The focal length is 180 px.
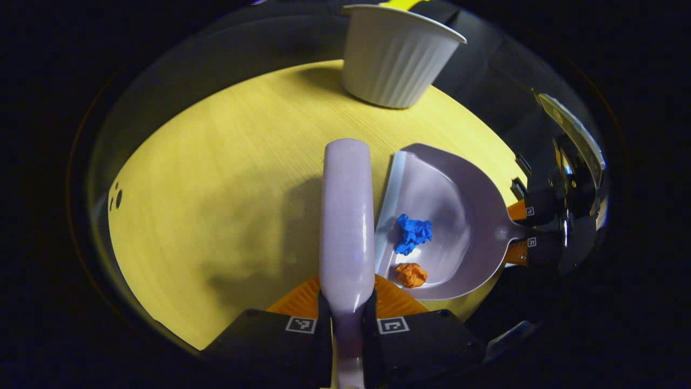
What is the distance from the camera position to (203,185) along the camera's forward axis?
153 mm

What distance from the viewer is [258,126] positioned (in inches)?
7.57

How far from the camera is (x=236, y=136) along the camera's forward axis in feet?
0.597

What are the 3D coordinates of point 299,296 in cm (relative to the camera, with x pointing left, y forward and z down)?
(3.0, 9.3, 7.3)

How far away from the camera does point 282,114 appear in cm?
20.5

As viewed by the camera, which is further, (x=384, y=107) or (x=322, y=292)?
(x=384, y=107)

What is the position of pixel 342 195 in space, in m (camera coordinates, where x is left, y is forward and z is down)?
(0.002, 0.116, -0.002)

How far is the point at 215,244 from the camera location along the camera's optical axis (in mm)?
137

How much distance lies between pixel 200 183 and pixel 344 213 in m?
0.181

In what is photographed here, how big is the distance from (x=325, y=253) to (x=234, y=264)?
110mm

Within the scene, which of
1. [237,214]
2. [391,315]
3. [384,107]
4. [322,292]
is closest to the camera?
[391,315]

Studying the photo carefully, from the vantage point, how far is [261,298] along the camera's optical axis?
12.8 centimetres

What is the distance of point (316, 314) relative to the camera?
7.5cm

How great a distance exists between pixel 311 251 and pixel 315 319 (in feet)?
0.284

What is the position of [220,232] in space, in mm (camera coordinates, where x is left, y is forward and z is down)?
(130, 142, 41)

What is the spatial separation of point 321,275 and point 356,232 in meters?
0.039

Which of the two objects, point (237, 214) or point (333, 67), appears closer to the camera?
point (237, 214)

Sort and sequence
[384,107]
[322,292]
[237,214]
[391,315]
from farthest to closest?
1. [384,107]
2. [237,214]
3. [322,292]
4. [391,315]

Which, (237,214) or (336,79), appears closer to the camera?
(237,214)

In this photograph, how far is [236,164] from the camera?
6.66 inches

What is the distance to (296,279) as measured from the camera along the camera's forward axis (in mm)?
143

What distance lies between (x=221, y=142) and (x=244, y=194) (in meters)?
0.099

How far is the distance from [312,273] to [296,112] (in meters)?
0.232
